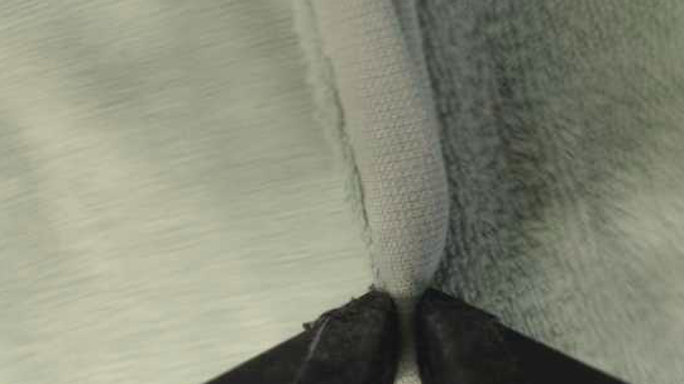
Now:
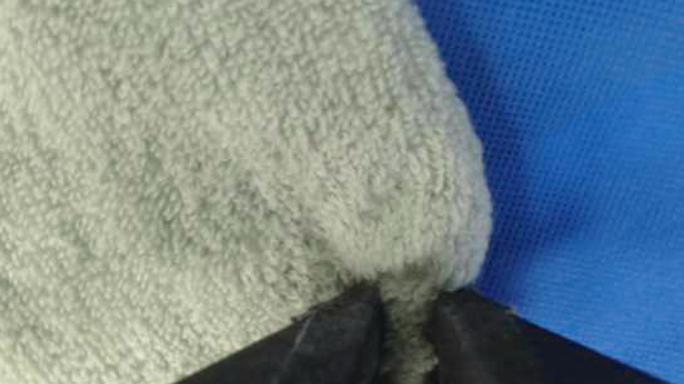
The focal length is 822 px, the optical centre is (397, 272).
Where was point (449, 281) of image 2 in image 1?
moved
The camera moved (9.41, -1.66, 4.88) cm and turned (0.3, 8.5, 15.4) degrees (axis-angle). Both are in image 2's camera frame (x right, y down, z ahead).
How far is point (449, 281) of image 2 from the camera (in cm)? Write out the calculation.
In image 1: it moved, so can't triangulate
Depth by eye ~ 15.6 cm
